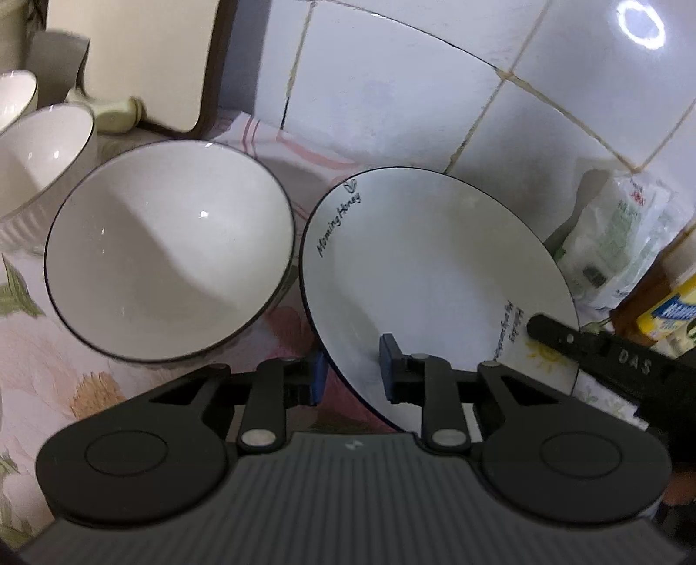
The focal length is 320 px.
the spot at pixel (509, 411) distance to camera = 0.066 meters
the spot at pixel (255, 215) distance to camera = 0.150 meters
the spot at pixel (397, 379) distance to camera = 0.100 meters
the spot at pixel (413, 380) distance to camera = 0.097 meters
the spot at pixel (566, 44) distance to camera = 0.145 meters
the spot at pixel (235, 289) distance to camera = 0.163 meters
